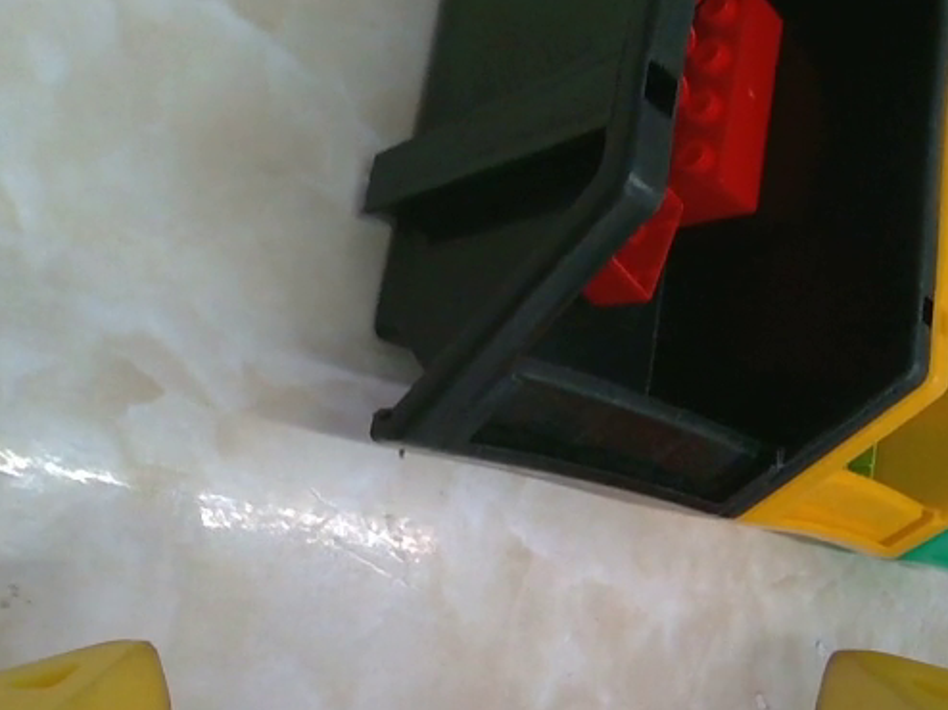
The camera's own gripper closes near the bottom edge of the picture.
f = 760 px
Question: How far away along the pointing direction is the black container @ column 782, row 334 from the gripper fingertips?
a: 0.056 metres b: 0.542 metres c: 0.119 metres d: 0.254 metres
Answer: c

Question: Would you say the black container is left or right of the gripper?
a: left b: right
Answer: b

